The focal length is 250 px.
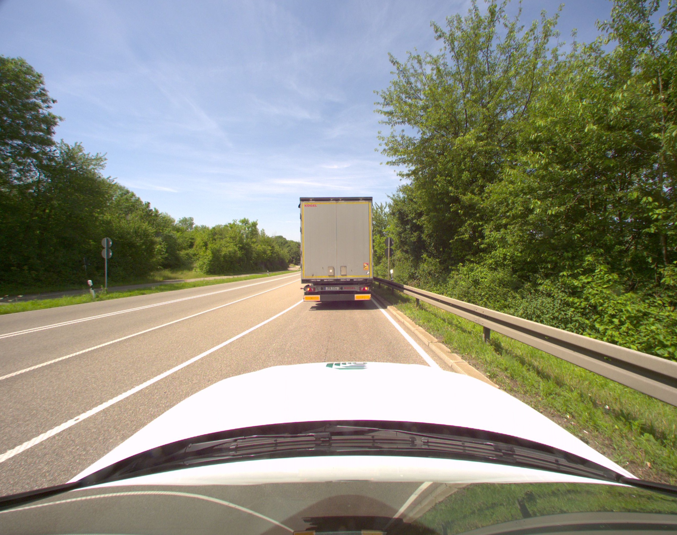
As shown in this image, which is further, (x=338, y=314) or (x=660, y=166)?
(x=338, y=314)

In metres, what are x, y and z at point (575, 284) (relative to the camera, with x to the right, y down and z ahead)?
(4.88, 0.38, 5.32)

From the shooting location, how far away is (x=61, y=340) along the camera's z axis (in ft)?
17.9

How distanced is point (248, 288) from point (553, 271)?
18.5m

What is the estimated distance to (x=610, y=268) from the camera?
5517 mm

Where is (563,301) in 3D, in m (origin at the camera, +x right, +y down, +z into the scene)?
(4.79, 0.75, 5.52)

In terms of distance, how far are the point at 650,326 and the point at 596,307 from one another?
65 cm

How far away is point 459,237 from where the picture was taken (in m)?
9.97

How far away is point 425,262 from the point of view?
52.7 ft

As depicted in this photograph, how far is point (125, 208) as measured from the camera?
43.3 m

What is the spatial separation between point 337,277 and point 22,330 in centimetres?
855

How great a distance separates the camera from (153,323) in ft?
23.2

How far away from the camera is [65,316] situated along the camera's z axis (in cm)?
845

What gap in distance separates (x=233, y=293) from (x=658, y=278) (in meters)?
16.5

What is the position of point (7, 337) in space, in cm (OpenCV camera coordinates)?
(-765, 162, 578)

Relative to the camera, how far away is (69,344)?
5.32 m

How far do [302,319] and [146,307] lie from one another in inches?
292

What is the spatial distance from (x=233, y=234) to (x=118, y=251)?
101 ft

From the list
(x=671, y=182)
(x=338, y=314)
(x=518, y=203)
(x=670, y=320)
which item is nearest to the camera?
(x=670, y=320)

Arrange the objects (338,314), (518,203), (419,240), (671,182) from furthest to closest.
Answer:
(419,240) → (338,314) → (518,203) → (671,182)

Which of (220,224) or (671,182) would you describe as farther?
(220,224)

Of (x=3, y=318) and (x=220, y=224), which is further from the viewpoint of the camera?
(x=220, y=224)

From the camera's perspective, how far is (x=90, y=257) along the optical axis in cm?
2211
